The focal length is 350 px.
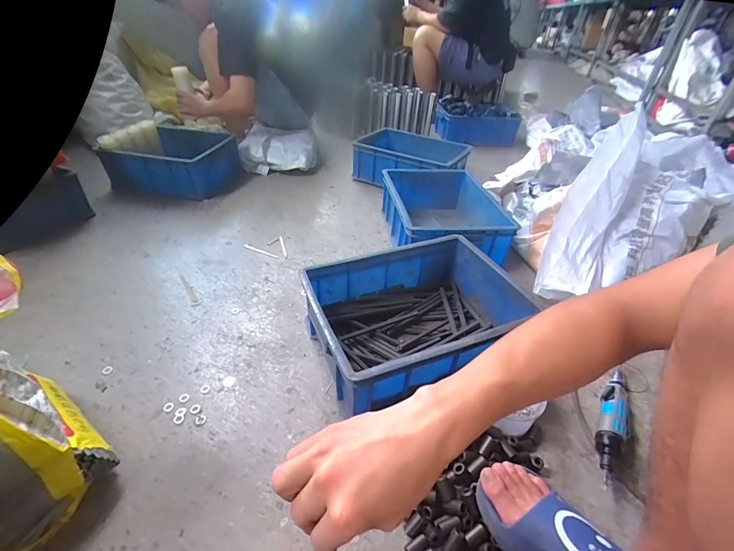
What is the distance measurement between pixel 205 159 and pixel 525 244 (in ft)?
3.556

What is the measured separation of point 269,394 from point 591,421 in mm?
583

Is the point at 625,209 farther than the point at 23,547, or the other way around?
the point at 625,209

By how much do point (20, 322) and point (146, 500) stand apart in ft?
1.814

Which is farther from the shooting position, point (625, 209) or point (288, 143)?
point (288, 143)

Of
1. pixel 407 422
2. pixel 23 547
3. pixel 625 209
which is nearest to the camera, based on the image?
pixel 407 422

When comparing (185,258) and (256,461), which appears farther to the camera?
(185,258)

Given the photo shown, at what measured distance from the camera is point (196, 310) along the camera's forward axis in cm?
81.3

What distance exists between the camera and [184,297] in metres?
0.846

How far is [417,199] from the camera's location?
1282 millimetres

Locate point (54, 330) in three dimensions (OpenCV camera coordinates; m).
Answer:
(-0.672, 0.119, 0.750)

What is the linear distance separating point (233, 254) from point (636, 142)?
3.632 ft

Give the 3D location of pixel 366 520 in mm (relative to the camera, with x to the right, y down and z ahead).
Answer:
(-1, 164, 234)

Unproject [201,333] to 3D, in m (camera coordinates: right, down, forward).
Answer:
(-0.356, 0.126, 0.753)

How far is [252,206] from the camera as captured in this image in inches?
48.23

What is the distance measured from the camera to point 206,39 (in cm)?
132.1

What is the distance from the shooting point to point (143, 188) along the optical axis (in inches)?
50.60

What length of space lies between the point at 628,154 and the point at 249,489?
109.0 cm

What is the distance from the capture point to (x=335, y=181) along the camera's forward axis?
1.435 metres

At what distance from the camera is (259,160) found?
1423 mm

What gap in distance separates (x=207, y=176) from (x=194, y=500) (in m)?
1.021

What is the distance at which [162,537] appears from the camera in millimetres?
468

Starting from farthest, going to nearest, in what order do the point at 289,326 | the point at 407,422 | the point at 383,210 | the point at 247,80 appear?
1. the point at 247,80
2. the point at 383,210
3. the point at 289,326
4. the point at 407,422
